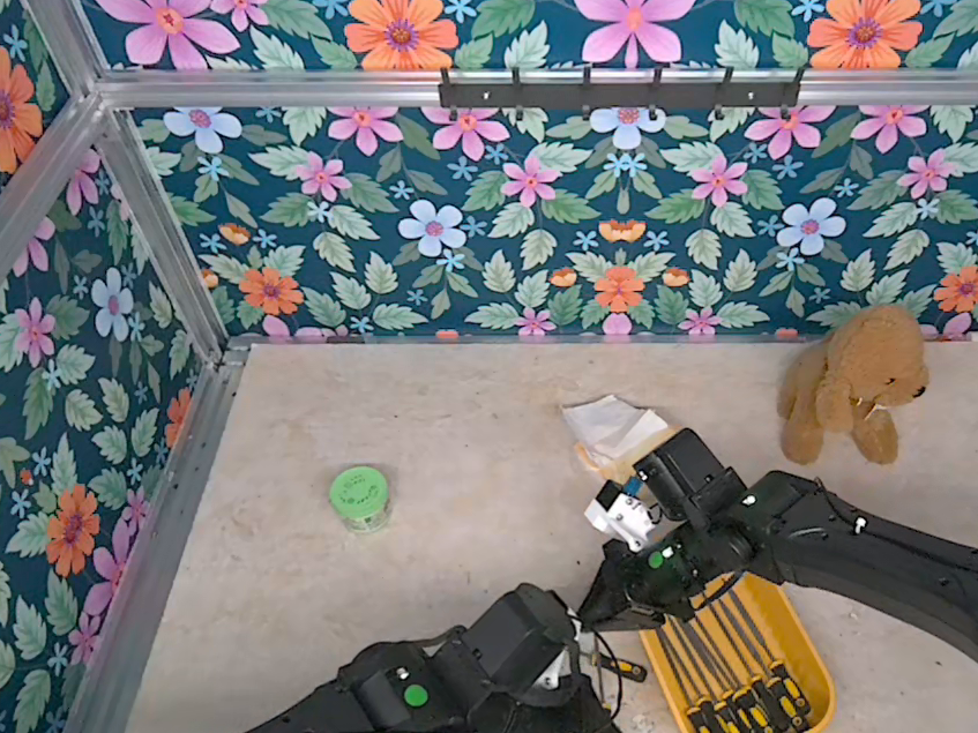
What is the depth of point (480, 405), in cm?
116.4
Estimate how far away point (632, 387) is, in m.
1.172
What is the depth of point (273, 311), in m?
1.229
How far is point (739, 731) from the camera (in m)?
0.857
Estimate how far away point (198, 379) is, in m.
1.251
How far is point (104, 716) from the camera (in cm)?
91.0
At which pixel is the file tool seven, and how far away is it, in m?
(702, 708), 0.877 m
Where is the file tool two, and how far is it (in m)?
(773, 696), 0.885 m
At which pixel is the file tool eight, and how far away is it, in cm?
(635, 673), 90.0 cm
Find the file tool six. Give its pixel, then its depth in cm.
(721, 710), 87.8 cm
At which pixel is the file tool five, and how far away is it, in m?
(731, 705), 0.880 m
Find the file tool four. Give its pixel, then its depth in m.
(749, 704), 0.869 m
